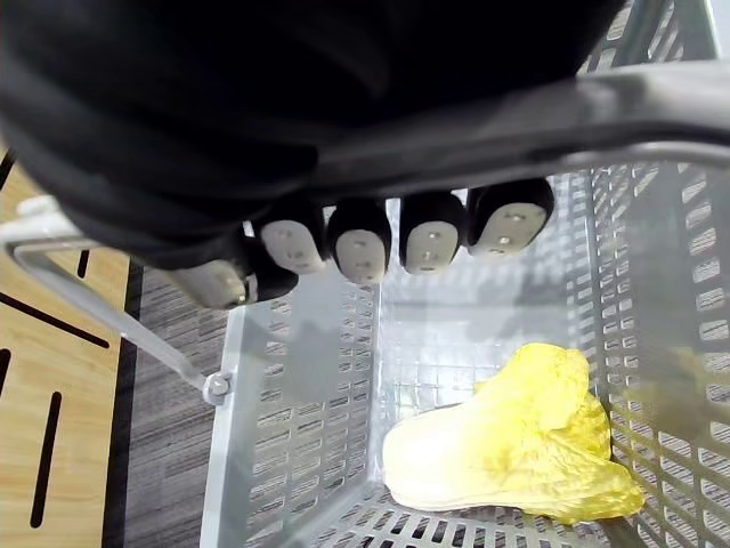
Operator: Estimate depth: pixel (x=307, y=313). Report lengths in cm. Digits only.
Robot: 24.8
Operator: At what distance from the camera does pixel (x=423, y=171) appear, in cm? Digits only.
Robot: 6.7
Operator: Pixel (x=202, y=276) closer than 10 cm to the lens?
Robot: yes
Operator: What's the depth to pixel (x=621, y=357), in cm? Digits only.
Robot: 24.0
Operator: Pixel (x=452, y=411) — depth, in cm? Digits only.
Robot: 27.7
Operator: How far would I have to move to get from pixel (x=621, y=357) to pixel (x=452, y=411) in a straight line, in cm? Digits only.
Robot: 12.3
